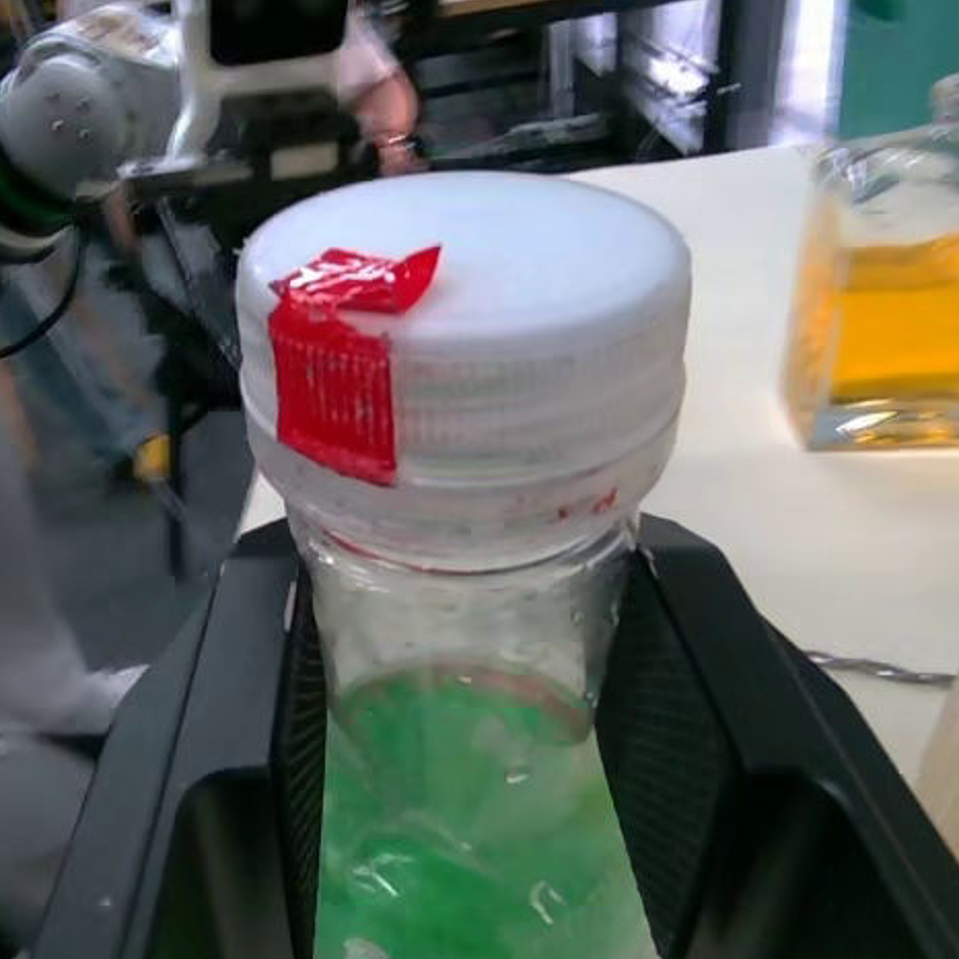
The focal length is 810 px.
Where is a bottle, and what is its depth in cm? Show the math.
Pixel: (955, 359)
Edges: (907, 132), (907, 445)
Size in the image = 445 - 132 = 313 px
True size ≈ 12.4 cm
Depth = focal length · true size / size in the image = 810 · 12.4 / 313 = 32.1 cm
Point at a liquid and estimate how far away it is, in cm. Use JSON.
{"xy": [910, 352], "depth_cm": 31.5}
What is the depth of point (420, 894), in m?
0.094
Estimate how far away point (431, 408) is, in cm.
5.8
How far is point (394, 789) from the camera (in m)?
0.088
